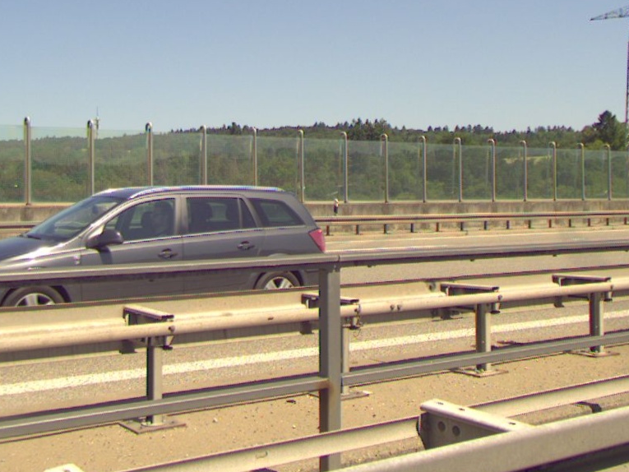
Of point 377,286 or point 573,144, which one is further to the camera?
point 573,144

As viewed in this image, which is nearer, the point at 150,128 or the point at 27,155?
the point at 27,155

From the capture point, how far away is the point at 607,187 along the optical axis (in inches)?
1586

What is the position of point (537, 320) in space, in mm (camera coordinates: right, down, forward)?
(2311, 832, 9003)

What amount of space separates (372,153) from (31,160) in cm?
1367

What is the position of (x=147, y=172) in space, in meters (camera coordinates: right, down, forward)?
(-5.37, -1.96, 25.56)

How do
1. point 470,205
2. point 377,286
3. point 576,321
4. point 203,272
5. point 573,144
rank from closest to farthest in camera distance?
1. point 377,286
2. point 203,272
3. point 576,321
4. point 470,205
5. point 573,144

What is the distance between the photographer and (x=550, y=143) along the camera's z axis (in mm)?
37611

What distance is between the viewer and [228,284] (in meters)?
8.43

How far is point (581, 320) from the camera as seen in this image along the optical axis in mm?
9233

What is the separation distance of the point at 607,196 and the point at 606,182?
0.66m

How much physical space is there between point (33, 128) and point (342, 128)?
1185 cm

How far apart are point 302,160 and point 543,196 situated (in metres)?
13.2

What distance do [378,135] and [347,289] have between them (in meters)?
26.5

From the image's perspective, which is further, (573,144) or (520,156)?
(573,144)

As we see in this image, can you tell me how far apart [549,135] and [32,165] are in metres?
23.9

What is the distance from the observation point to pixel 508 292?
6.21m

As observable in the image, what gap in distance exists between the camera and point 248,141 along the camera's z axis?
27799mm

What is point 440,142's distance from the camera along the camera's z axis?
3365 cm

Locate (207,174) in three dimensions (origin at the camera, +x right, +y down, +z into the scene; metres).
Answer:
(-3.59, -1.96, 26.71)

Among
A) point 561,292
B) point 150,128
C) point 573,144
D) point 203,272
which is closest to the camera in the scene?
point 561,292

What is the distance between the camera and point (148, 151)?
25636mm

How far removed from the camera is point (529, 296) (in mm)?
7094
